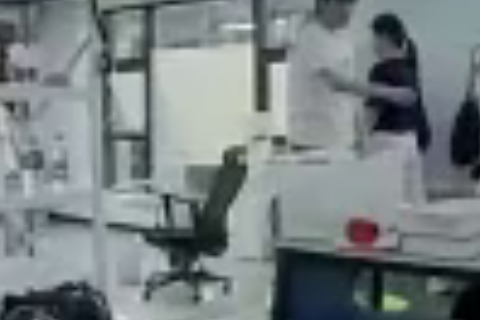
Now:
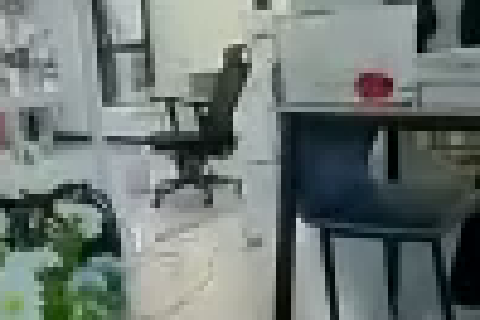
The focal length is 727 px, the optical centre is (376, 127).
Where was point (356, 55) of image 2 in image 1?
[347, 202]
